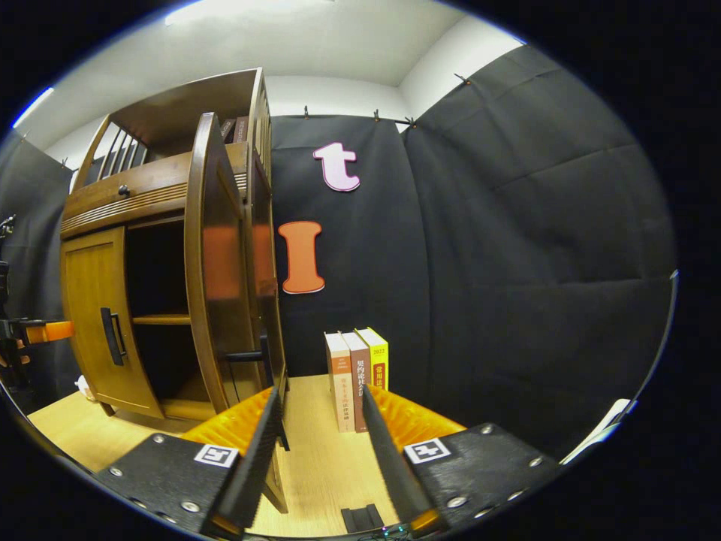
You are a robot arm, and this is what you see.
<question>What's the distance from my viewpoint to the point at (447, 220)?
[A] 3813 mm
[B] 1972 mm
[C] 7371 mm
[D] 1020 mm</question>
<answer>[D] 1020 mm</answer>
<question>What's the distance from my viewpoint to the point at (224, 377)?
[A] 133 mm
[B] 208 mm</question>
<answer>[A] 133 mm</answer>
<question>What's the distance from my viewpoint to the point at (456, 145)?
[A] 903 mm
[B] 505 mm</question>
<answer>[A] 903 mm</answer>
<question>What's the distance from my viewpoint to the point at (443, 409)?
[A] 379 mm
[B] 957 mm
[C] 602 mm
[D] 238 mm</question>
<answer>[B] 957 mm</answer>
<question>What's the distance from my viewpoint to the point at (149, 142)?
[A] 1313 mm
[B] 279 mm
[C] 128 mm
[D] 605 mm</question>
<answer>[D] 605 mm</answer>
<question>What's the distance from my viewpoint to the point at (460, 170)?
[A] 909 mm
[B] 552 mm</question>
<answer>[A] 909 mm</answer>
